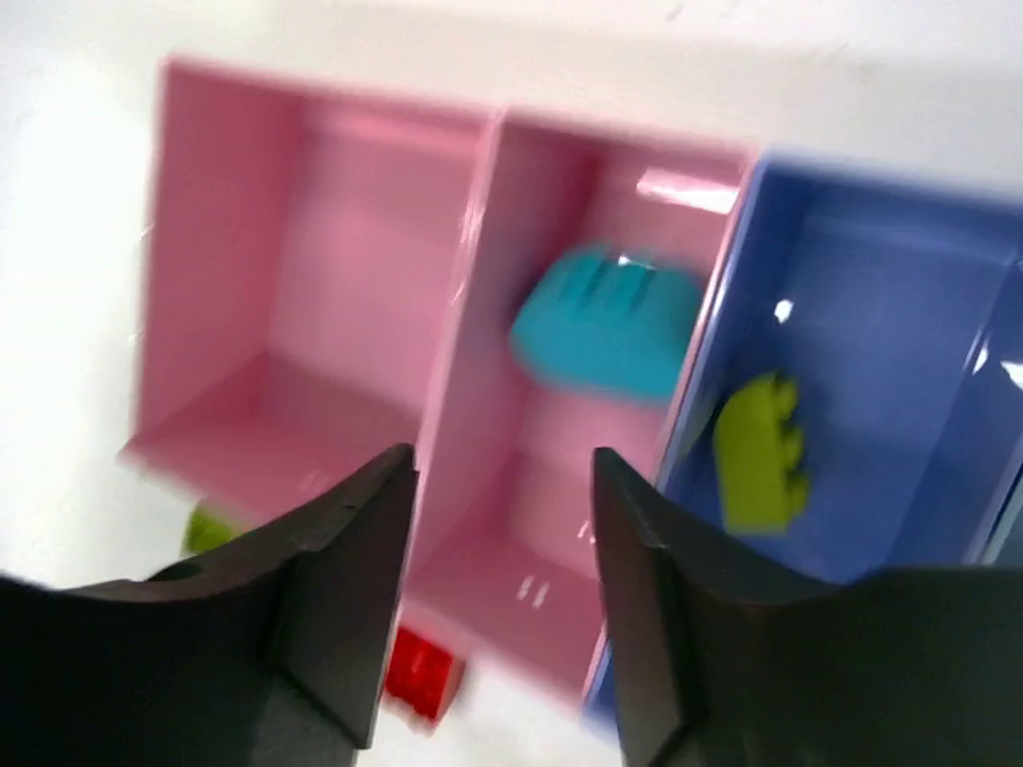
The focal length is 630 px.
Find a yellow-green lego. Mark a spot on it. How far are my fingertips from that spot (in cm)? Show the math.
Where the fingertips would meet: pixel (500, 459), depth ≈ 14.9 cm
Yellow-green lego: pixel (758, 448), depth ≈ 19.4 cm
Ahead = object depth - fingertip depth = 19.4 - 14.9 = 4.5 cm
Right of the fingertips ≈ 7.8 cm
Down from the fingertips ≈ 0.2 cm
Total distance = √(ahead² + right² + down²) = √(4.5² + 7.8² + 0.2²) = 9.0 cm
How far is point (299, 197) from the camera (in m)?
0.301
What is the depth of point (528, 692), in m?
0.283
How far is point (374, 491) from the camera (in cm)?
11.1
